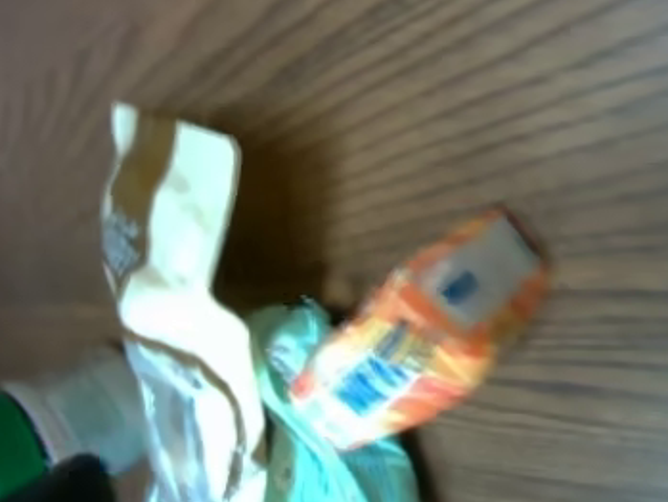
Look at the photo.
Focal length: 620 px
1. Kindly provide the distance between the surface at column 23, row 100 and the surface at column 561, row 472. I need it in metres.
roughly 0.341 metres
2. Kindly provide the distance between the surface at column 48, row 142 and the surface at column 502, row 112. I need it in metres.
roughly 0.279 metres
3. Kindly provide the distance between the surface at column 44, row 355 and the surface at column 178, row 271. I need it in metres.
roughly 0.291 metres
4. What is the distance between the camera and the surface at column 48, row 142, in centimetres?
roughly 36.7 centimetres
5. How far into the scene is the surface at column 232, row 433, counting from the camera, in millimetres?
roughly 233 millimetres
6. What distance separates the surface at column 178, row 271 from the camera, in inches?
roughly 8.0 inches
